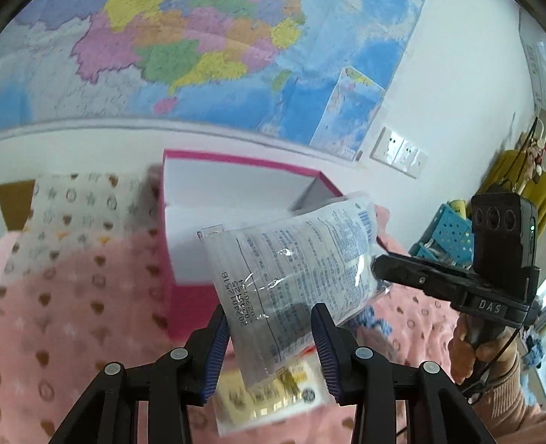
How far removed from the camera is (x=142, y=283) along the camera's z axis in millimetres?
246

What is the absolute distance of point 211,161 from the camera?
13.71 inches

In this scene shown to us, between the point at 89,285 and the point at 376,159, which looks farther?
the point at 376,159

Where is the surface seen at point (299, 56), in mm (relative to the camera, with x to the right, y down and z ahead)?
(44, -282, 319)

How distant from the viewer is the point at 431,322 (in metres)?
0.36

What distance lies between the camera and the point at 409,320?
354mm

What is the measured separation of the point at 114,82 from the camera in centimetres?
24.0

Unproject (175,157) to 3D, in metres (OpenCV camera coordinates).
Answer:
(-0.145, -0.100, 0.318)

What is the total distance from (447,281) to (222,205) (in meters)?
0.37

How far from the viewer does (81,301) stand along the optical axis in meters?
0.19

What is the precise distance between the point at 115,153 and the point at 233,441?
0.42 m

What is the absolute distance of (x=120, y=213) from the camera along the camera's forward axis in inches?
12.48

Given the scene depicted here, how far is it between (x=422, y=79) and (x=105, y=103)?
0.66m

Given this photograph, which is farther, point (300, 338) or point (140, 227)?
point (140, 227)

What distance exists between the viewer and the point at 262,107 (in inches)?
14.19

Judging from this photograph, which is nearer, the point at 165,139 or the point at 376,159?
the point at 165,139

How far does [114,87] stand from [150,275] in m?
0.29
